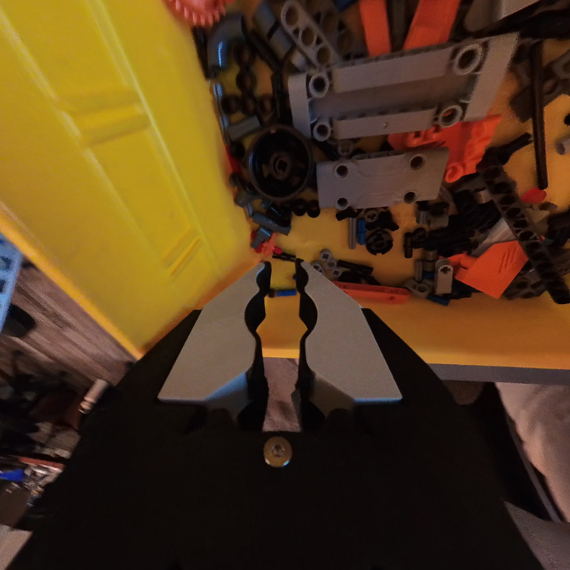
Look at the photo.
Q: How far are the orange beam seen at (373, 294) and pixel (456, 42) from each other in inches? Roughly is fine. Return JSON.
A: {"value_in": 5}
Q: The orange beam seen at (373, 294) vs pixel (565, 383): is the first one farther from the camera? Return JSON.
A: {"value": false}
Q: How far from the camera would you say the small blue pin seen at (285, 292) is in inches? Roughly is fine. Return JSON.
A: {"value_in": 7}
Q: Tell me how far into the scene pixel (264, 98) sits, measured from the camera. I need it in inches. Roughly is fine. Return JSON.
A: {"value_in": 4}
